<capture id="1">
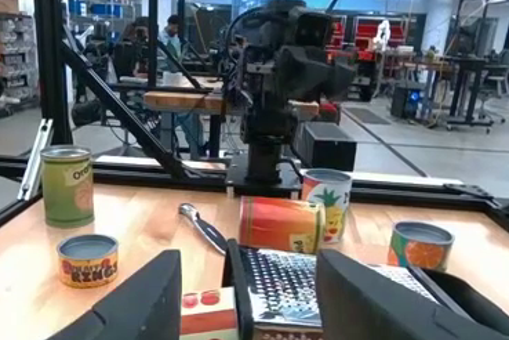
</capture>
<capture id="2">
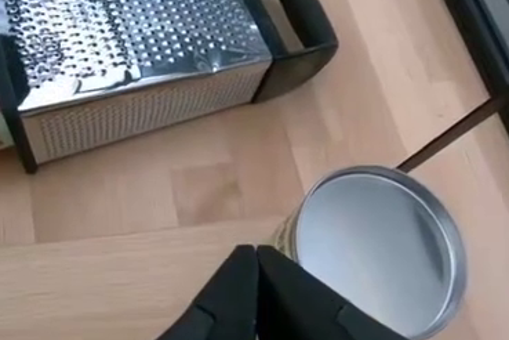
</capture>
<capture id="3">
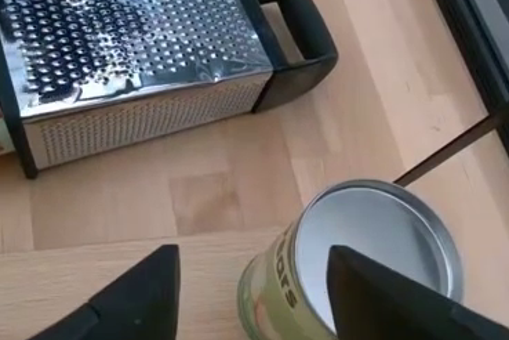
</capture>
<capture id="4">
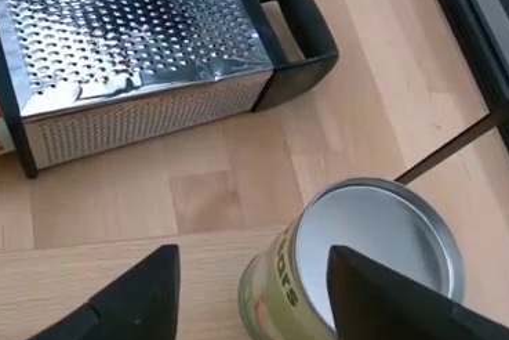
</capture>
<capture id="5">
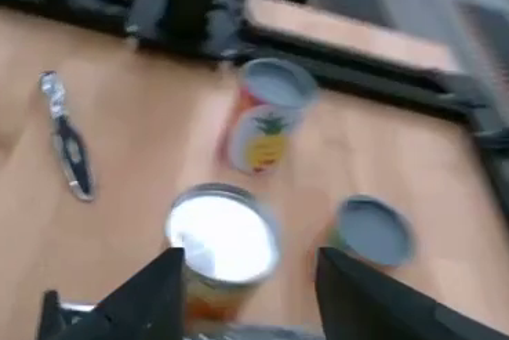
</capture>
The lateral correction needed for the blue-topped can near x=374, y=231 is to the right.
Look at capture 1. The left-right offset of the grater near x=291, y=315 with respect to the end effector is 0.043 m to the right.
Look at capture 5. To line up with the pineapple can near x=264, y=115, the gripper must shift right.
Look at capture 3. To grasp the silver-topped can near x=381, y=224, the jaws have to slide right.
